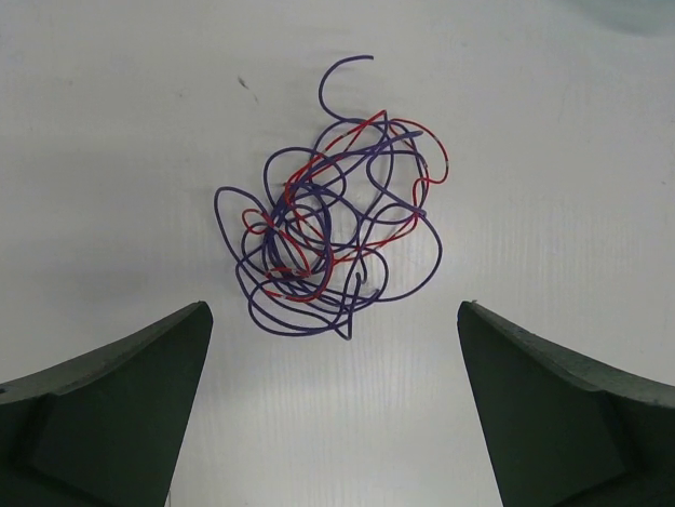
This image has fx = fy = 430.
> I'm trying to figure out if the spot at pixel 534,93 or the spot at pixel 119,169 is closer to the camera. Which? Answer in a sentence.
It's the spot at pixel 119,169.
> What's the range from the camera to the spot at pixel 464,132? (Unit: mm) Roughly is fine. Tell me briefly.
Roughly 260 mm.
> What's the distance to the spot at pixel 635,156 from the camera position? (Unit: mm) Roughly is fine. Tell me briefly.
Roughly 291 mm from the viewpoint.
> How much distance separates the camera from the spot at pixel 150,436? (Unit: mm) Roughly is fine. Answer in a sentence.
The camera is 102 mm from the spot at pixel 150,436.
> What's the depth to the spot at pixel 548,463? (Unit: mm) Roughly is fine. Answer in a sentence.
It's 86 mm away.
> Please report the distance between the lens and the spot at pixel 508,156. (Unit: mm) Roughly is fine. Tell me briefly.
Around 268 mm.
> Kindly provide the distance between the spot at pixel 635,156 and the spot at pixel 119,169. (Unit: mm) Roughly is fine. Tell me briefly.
Roughly 327 mm.
